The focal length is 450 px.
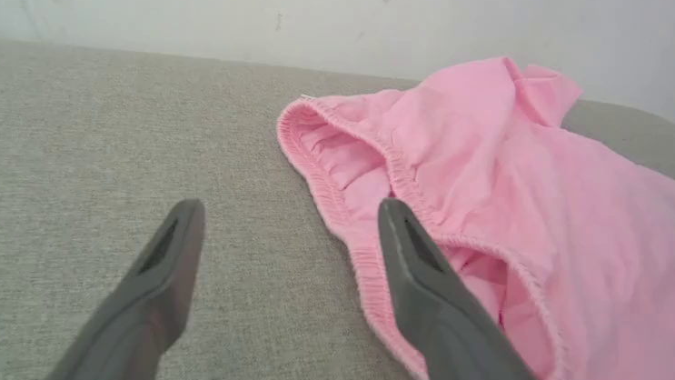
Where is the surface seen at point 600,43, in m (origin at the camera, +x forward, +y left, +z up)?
(0.682, -0.395, 0.221)

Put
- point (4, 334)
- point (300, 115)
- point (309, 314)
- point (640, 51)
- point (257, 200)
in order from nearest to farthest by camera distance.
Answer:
point (4, 334)
point (309, 314)
point (257, 200)
point (300, 115)
point (640, 51)

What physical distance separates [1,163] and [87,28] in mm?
318

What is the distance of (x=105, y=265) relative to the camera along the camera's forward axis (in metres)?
0.180

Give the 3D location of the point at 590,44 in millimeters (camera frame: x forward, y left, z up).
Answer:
(679, -378, 219)

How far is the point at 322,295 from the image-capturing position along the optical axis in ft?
0.653

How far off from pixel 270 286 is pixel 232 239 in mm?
30

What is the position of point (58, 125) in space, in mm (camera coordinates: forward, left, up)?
(240, 157, 35)

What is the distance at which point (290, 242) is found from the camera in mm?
216

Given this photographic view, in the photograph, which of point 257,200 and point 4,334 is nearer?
point 4,334

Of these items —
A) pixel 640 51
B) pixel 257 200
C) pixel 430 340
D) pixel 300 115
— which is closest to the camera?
pixel 430 340

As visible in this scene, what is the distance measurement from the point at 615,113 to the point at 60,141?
22.90 inches

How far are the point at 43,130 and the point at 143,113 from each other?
0.057 m

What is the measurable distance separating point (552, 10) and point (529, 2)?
0.146ft

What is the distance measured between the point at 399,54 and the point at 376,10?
7.5cm

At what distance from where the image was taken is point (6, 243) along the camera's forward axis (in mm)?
175

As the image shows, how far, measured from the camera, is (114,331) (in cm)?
6.8

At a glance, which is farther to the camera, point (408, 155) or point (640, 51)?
point (640, 51)

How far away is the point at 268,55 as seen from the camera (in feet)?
1.779

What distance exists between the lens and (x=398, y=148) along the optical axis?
0.260 meters

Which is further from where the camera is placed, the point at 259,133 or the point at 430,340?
the point at 259,133

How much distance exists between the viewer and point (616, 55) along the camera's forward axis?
0.711 m

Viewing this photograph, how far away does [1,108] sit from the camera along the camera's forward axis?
241 millimetres
